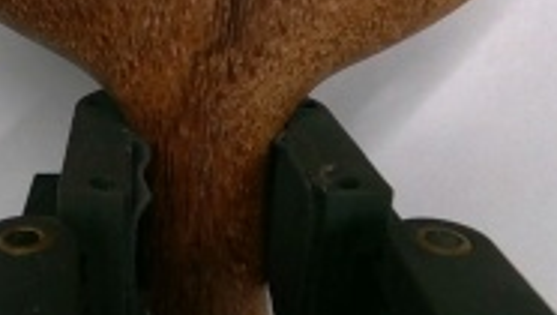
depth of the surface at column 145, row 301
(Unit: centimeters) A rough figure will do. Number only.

8

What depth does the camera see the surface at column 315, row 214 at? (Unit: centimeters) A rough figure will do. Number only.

7

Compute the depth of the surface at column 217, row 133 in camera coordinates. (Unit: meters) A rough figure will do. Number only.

0.07

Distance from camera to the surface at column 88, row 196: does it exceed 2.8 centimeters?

Yes.

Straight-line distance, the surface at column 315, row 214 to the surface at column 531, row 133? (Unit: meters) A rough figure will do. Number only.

0.06

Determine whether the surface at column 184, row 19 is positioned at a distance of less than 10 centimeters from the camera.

Yes.

